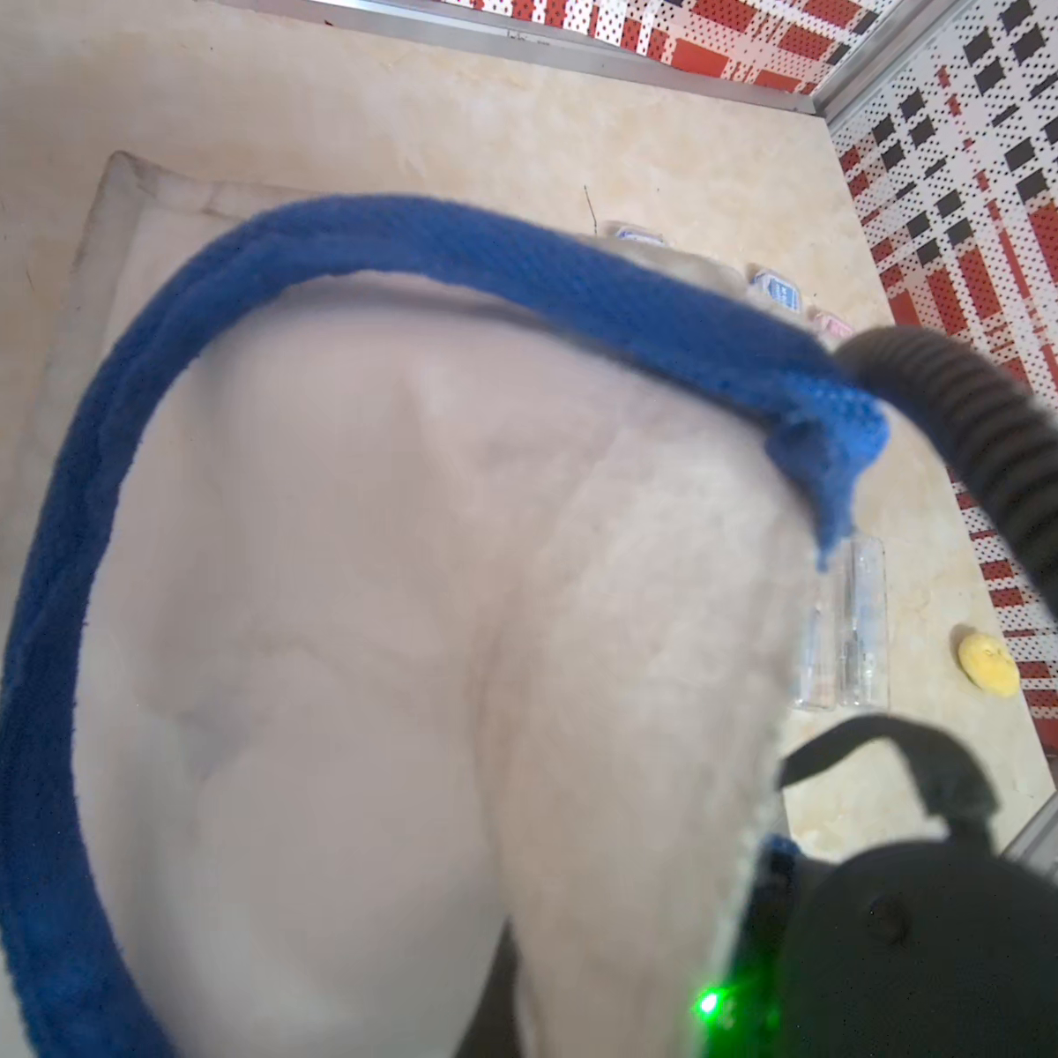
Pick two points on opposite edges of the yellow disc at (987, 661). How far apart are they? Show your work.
Actual size ≈ 6.5 cm
Endpoints: (964, 638), (1016, 690)
Apparent size = √((1016 - 964)² + (690 - 638)²) = 74 px
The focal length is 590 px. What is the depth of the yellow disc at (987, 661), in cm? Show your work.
Distance = focal length · actual size / apparent size = 590 · 6.5 / 74 = 51.8 cm
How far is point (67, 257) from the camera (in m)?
0.293
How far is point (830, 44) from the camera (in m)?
0.628
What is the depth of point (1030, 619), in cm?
65.7
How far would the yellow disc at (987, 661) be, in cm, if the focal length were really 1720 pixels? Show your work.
Distance = focal length · actual size / apparent size = 1720 · 6.5 / 74 = 151.1 cm
